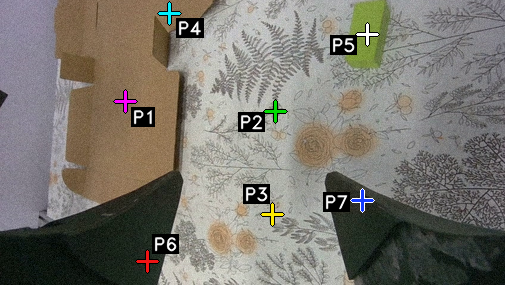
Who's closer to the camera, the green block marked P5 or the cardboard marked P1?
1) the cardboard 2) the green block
2
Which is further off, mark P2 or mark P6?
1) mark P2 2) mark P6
1
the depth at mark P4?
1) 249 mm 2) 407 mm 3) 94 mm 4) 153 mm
2
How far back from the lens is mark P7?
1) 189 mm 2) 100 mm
2
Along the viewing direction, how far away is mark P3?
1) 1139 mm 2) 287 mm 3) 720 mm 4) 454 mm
2
